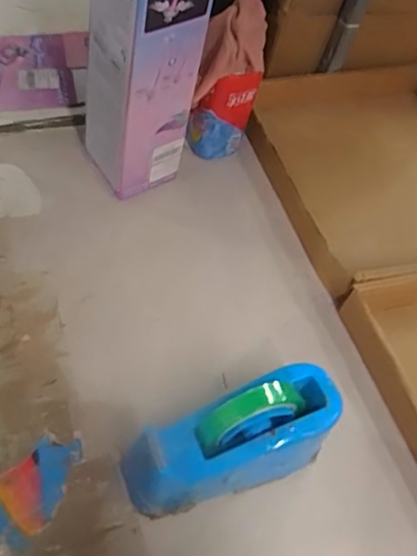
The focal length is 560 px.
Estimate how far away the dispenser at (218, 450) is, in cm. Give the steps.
Endpoints: (128, 495), (341, 396)
Physical size ≈ 22.0 cm
Apparent size = √((341 - 128)² + (495 - 396)²) = 235 px
Depth = focal length · physical size / apparent size = 560 · 22.0 / 235 = 52.4 cm
